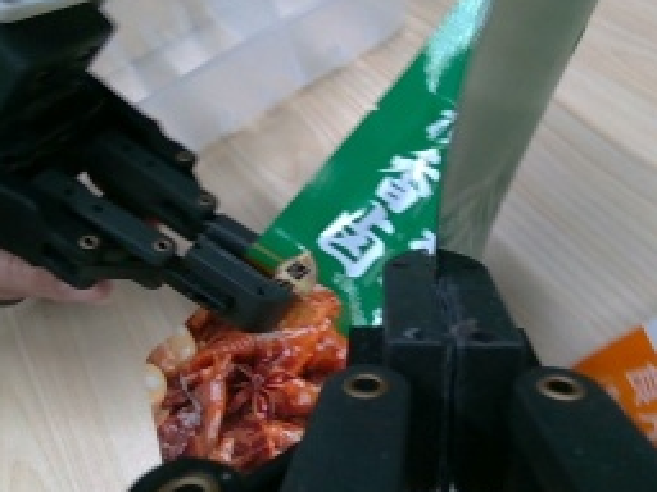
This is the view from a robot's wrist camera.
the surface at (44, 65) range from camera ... 0.16m.
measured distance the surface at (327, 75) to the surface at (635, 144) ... 0.18m.
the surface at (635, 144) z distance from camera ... 0.25m.
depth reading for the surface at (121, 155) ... 0.21m.
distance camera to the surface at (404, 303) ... 0.09m.
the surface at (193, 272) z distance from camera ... 0.19m.
